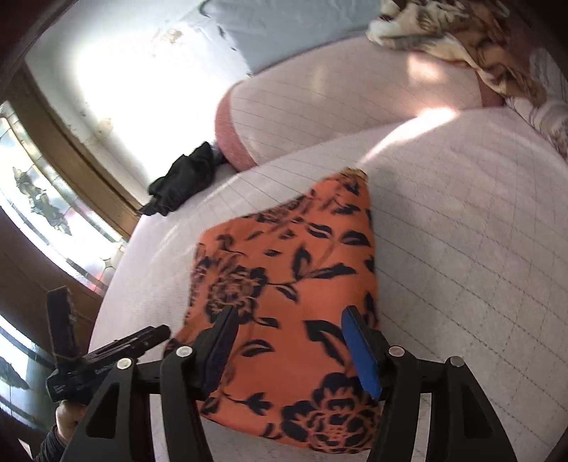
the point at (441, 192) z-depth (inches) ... 9.0
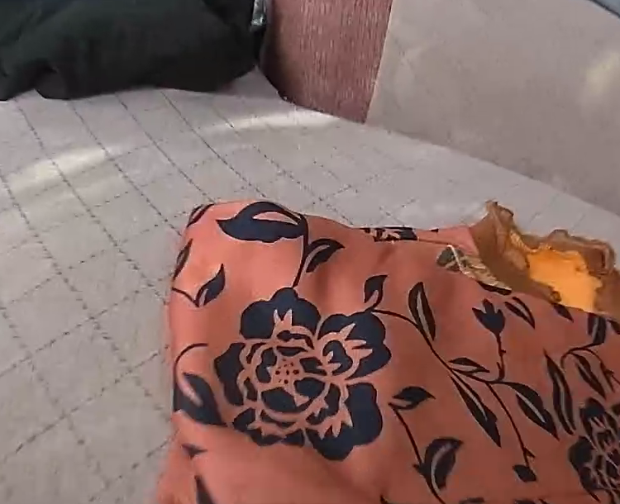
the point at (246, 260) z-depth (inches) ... 8.9
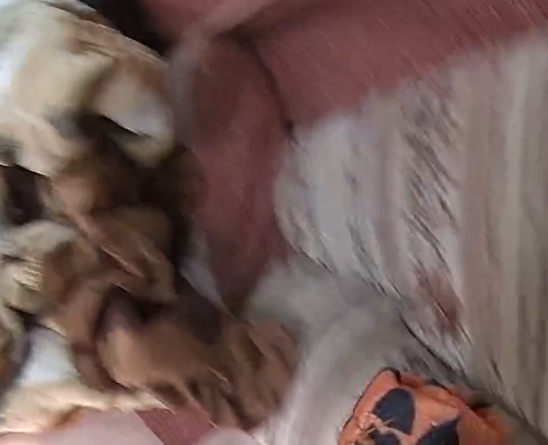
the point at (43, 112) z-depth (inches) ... 12.5
